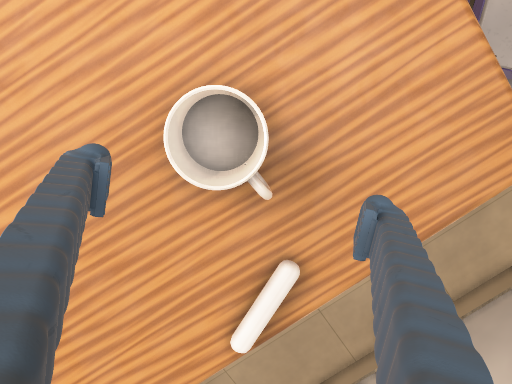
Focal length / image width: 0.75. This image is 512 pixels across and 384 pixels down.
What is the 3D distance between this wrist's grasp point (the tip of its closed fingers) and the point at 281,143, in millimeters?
173

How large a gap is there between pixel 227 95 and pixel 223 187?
0.394ft

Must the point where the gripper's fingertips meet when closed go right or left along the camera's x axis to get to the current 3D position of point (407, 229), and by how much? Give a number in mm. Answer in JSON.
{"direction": "right", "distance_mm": 108}

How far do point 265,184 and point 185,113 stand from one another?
0.392 feet

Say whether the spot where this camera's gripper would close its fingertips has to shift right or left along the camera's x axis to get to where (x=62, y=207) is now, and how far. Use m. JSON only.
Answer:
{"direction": "left", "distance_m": 0.066}

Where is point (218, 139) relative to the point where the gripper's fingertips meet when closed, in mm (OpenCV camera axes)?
(-28, -66, 145)

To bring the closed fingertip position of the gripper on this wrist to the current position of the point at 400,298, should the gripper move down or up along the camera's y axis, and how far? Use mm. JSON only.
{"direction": "down", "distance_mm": 33}

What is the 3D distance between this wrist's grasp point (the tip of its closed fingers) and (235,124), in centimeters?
16.5

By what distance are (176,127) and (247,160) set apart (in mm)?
92

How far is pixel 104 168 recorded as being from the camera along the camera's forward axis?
0.25 metres

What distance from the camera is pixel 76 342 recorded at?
503mm

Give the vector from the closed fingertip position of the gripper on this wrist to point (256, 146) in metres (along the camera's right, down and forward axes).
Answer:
(0.016, -0.058, 0.144)

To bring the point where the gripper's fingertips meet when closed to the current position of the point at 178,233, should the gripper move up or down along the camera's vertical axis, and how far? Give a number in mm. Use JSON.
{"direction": "down", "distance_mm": 46}

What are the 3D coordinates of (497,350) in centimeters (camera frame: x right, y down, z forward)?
(69.1, 45.4, 110.6)

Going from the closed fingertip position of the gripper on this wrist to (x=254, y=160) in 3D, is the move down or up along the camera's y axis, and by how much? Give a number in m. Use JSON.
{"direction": "up", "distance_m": 0.039}

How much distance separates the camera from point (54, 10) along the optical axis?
0.42 meters

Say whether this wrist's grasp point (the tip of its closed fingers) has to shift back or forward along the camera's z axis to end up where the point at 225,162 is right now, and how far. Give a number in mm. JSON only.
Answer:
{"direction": "forward", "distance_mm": 151}

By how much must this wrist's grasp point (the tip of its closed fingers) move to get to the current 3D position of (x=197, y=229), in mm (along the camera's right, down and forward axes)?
(-57, 41, 173)

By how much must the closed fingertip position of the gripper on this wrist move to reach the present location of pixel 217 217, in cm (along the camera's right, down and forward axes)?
(-3.2, 2.6, 17.1)

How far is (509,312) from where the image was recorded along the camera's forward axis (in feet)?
3.90
